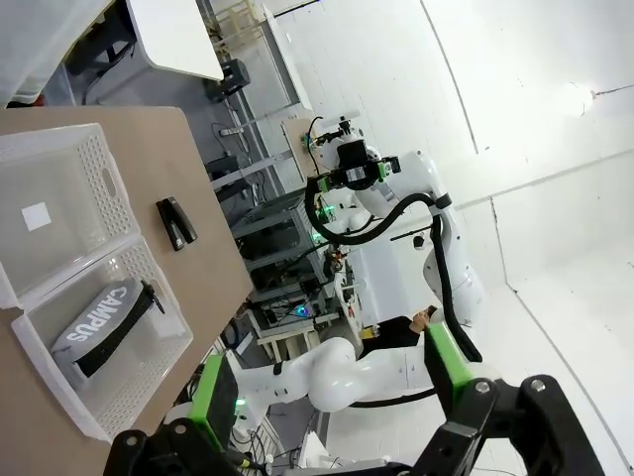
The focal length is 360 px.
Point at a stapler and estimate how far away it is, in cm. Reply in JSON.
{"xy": [175, 222], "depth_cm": 72.3}
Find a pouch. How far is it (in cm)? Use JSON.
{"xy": [105, 317], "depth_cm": 47.0}
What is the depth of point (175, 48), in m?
0.972
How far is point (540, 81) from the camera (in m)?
3.229
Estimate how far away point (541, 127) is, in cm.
342.8
